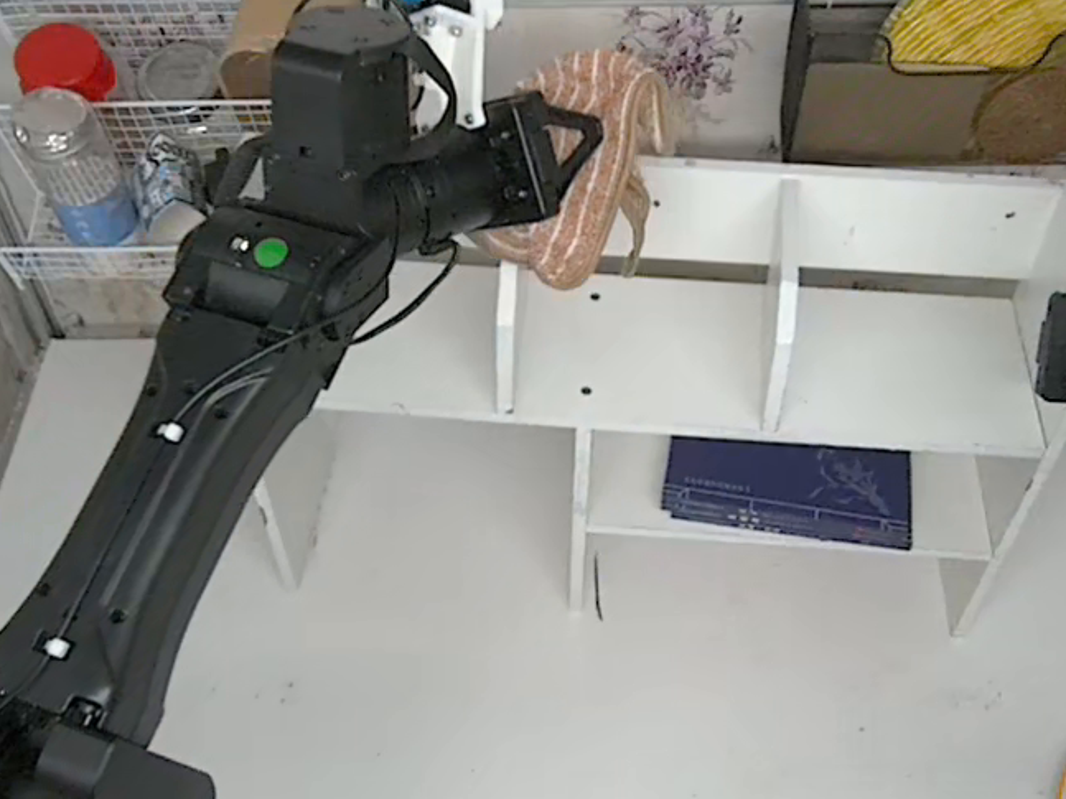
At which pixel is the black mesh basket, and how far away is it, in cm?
(846, 106), 97.3 cm
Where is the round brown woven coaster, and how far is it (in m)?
(1030, 116), 0.991 m
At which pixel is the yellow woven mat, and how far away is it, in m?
(969, 18), 0.967 m
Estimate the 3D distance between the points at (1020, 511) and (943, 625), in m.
0.17
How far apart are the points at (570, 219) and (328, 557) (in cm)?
47.5
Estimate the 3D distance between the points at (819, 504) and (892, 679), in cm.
17.3
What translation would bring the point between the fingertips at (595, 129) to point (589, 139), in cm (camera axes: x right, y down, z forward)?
-0.4, 0.9, -1.3
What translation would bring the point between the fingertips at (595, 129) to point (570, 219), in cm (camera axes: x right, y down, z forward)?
-1.5, 5.8, -2.0
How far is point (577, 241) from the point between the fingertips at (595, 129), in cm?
7.3
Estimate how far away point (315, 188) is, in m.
0.56
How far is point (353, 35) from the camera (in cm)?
55.0
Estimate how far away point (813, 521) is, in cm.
90.3
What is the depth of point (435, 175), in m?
0.62
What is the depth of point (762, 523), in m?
0.92
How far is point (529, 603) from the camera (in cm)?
103.4
